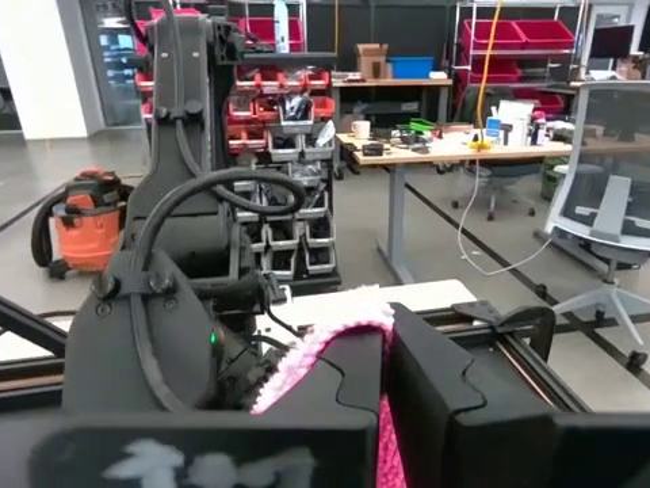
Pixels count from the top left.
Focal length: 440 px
(1) Distance from the surface at (325, 19) to the surface at (72, 369)?
A. 15 ft B. 8 ft
Solution: A. 15 ft
(2) Would the surface at (325, 19) be more than 29 ft from the camera in this shot?
A. No B. Yes
Solution: A. No
(3) What is the Euclidean distance between the surface at (611, 275) and the surface at (161, 308)?
A. 2 ft B. 5 ft C. 4 ft D. 8 ft
Solution: D. 8 ft
(4) the camera and the surface at (611, 275) more than 4 ft apart?
A. Yes B. No
Solution: A. Yes
(5) Estimate how far from the lens the surface at (623, 64) is.
A. 6 ft B. 8 ft C. 4 ft D. 12 ft
Solution: D. 12 ft
(6) what depth is the surface at (450, 153) at
A. 7 ft B. 9 ft
Solution: A. 7 ft
(7) Is the surface at (148, 330) nearer than 0.49 ft to the camera or not?
A. Yes B. No
Solution: B. No
(8) Now find how far the surface at (450, 153) is from the surface at (623, 64).
A. 3 ft B. 1 ft C. 9 ft D. 5 ft
Solution: C. 9 ft
